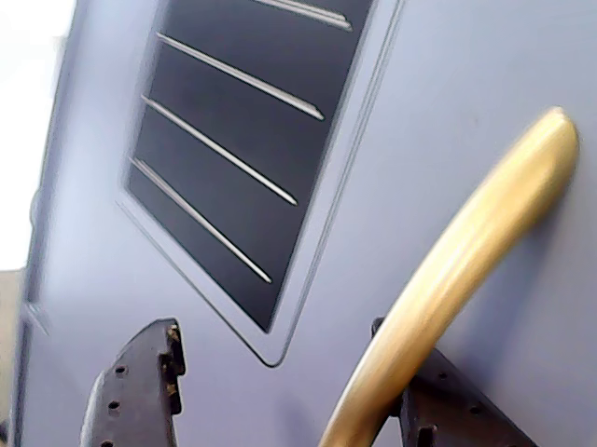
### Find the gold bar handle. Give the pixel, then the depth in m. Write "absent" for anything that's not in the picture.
column 456, row 271, 0.11 m

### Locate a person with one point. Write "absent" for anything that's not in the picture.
absent

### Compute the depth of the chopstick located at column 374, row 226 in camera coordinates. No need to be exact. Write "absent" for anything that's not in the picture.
absent

